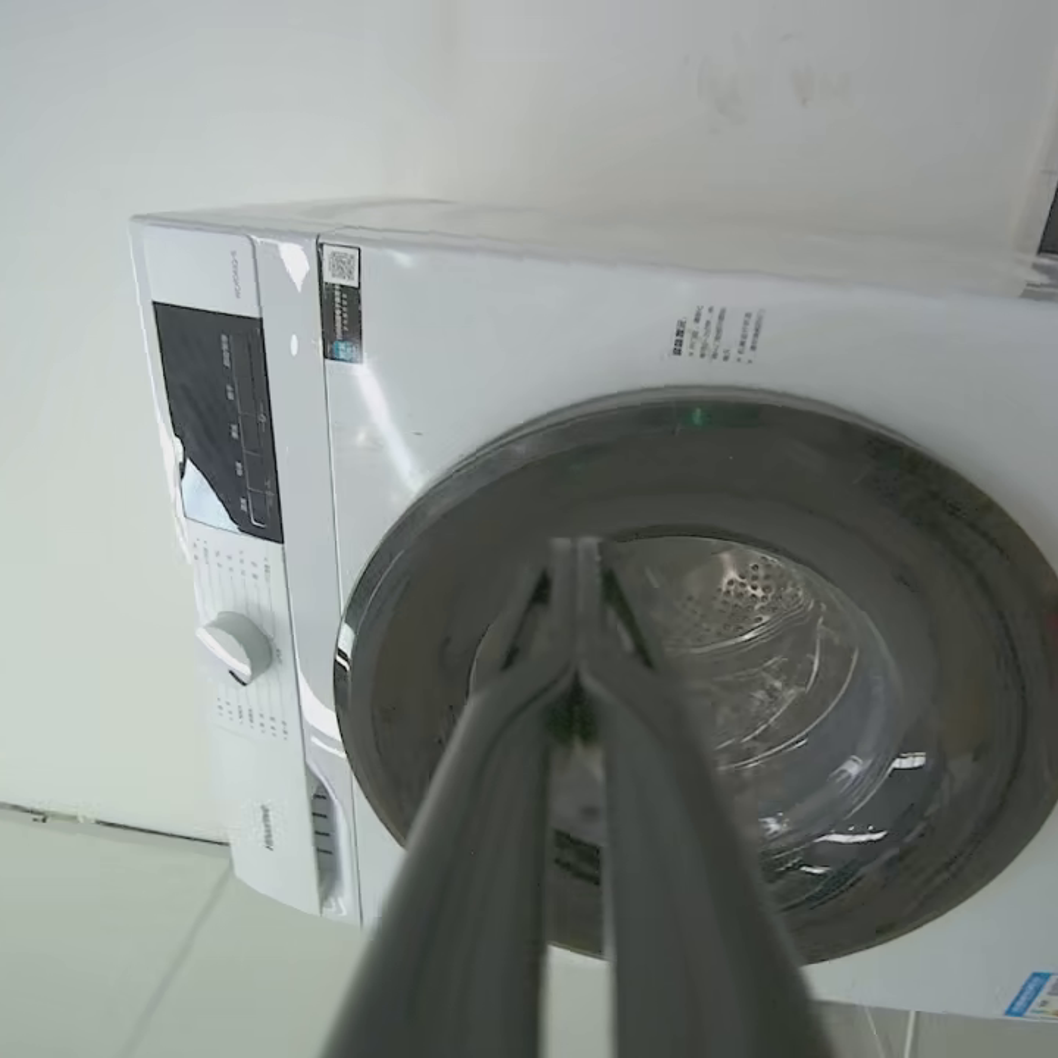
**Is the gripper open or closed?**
The gripper is closed, with its fingertips together.

**What's the overall length of the control panel @ (218, 426)? Give it in centimetres.**
Measured end to end, the control panel @ (218, 426) is approximately 14.8 centimeters.

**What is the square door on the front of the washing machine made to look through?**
The door is round, not square.

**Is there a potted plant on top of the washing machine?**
No, there isn't.

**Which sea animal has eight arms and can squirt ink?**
An octopus

